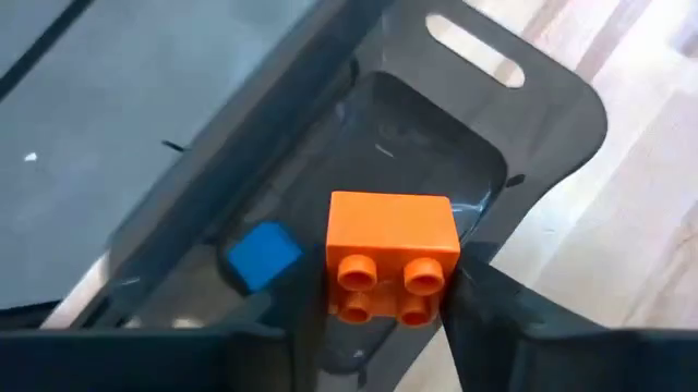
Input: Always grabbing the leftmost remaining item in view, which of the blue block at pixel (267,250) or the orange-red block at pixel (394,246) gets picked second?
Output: The orange-red block.
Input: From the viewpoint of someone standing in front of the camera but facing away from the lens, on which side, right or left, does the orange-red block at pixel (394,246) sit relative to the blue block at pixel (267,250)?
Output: Right.
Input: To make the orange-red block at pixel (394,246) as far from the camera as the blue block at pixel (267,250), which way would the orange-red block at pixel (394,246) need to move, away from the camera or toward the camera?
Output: Away from the camera.
